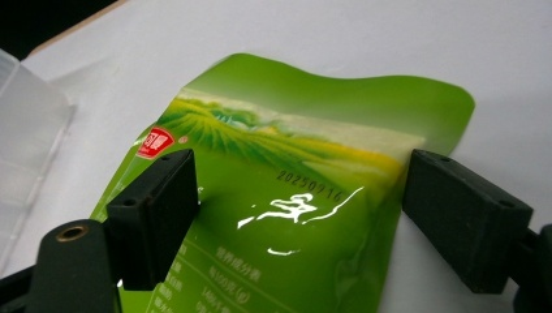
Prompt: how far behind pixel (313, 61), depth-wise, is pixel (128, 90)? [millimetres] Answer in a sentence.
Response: The depth of pixel (128, 90) exceeds that of pixel (313, 61) by 76 millimetres.

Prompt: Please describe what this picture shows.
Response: A green, glossy packet with printed text lies on a pale surface between the two black jaws of a gripper, with part of a translucent container at the left edge.

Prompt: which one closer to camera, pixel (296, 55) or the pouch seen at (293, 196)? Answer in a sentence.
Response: Depth-wise, of pixel (296, 55) and the pouch seen at (293, 196), the nearer is the pouch seen at (293, 196).

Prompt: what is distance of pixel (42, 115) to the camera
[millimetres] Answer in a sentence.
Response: In this image, the depth of pixel (42, 115) is roughly 234 millimetres.

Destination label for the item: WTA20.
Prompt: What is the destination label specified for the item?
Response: The destination label specified for the item is WTA20.

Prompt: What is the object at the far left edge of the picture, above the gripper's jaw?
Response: A translucent plastic container

